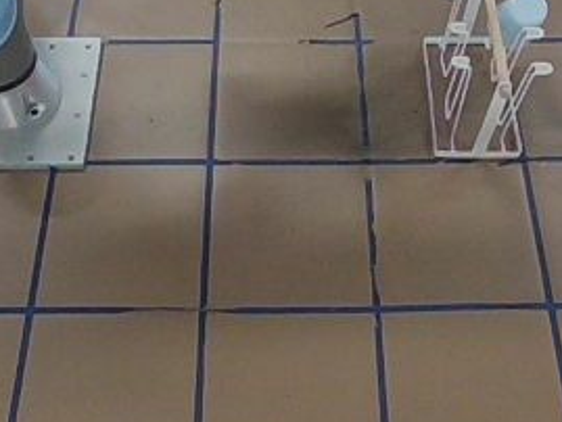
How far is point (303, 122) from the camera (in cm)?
121.9
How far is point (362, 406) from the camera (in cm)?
99.9
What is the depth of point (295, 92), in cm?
125.2
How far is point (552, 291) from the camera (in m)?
1.072
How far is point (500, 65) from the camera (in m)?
1.047
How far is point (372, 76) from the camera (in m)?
1.258
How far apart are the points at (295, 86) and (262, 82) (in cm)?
5.5
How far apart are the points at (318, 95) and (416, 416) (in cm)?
52.8
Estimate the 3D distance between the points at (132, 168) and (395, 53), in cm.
47.3
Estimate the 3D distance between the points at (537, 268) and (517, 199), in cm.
11.4
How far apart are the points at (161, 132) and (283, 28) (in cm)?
28.6
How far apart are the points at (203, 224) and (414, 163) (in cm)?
33.4
